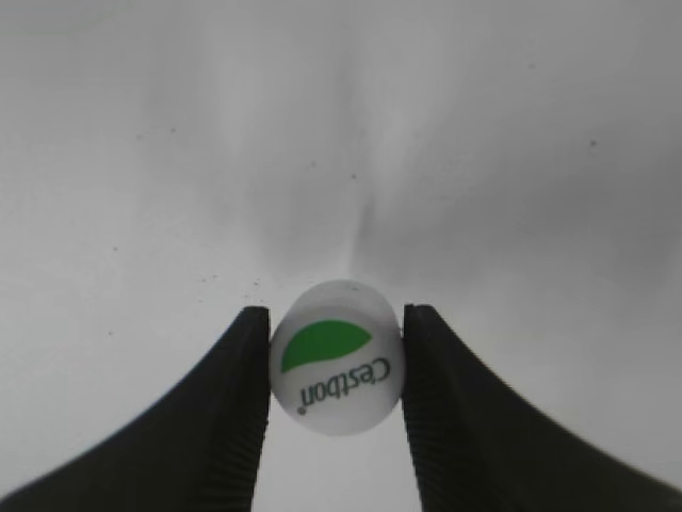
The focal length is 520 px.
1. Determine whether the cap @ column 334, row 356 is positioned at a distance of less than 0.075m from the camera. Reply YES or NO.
NO
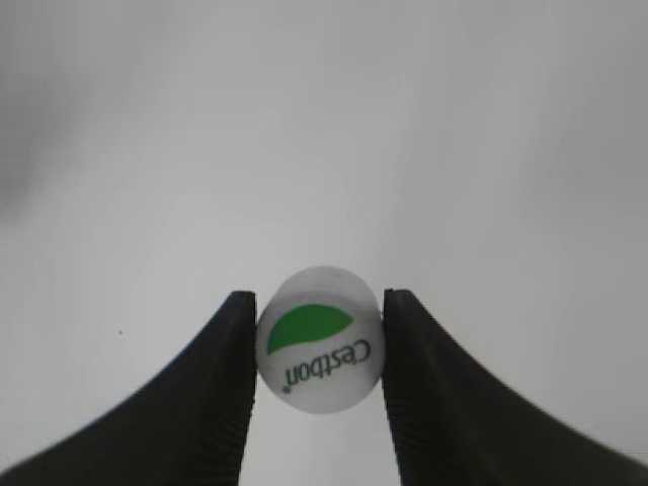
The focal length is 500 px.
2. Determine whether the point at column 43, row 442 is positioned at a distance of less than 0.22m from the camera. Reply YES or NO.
NO
